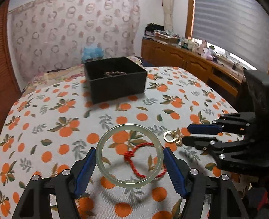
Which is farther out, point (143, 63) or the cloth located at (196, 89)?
point (143, 63)

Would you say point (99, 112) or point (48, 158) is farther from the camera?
point (99, 112)

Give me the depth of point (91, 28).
~59.7 inches

